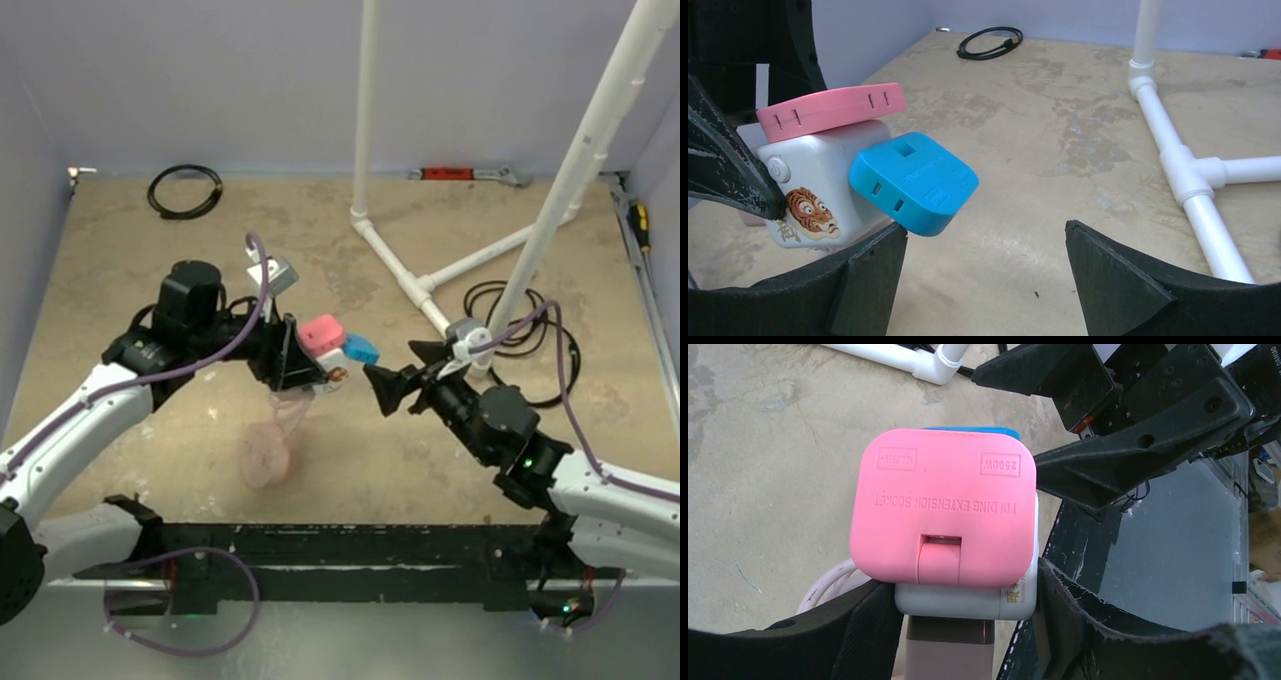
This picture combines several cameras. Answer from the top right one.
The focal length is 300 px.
[request] Along the gripper's pointing direction, how far is the fingertip plane from the blue plug near (911, 182)? I need it in metres. Just the number.
[reply] 0.01
[request] For the next grasp on the blue plug near (911, 182), shift left or shift right?
[reply] left
